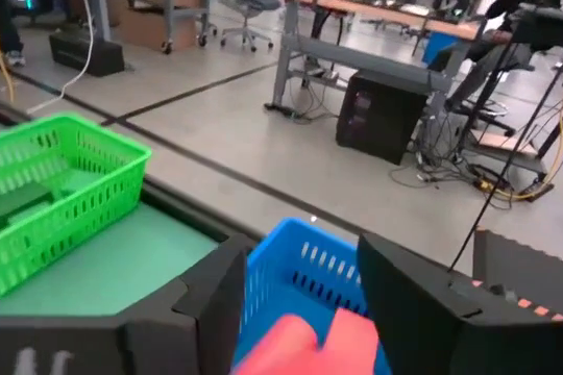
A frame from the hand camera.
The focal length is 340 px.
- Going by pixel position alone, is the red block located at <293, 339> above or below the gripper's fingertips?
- below
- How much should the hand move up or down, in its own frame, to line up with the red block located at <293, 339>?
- down by 8.7 centimetres
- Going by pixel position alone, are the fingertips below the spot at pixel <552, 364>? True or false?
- false
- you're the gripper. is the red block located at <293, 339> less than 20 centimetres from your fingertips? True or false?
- true
